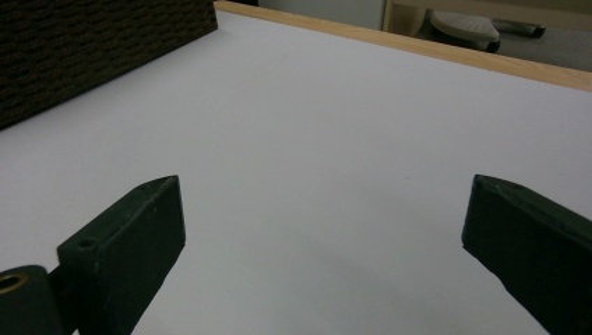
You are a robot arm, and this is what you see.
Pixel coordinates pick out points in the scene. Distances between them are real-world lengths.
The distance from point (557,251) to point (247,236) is 189 mm.
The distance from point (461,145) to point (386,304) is 172 mm.
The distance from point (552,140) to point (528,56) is 1637 mm.
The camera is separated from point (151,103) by 367 mm.
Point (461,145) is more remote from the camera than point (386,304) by 95 mm.
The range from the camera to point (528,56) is 1511 mm.
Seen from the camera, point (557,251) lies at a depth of 67 mm.
